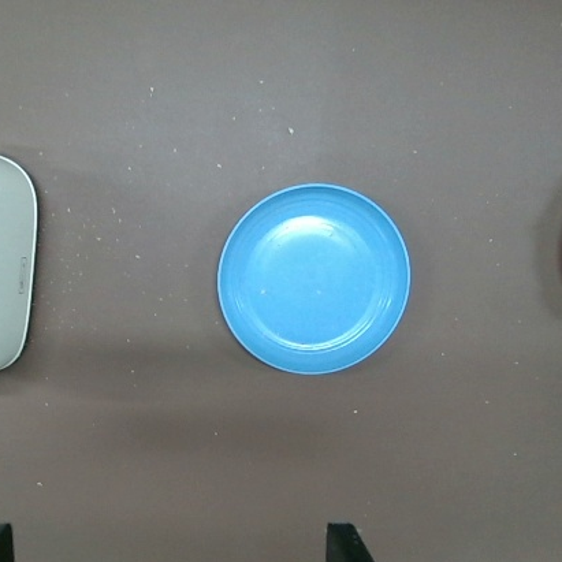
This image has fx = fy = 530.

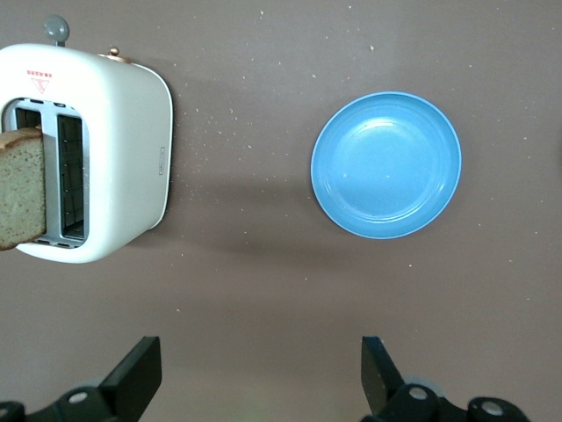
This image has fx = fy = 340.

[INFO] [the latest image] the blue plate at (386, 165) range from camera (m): 0.471
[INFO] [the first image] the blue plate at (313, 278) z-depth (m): 0.565
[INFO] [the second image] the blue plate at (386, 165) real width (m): 0.199
